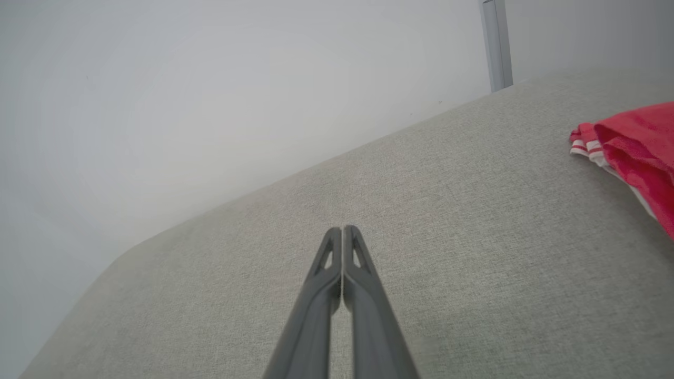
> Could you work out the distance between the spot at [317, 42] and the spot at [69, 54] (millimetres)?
518 mm
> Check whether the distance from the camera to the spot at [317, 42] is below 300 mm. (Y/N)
N
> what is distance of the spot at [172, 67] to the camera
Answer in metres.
0.539 m
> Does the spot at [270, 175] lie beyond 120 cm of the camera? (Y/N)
N
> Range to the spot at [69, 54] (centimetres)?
51.3 cm
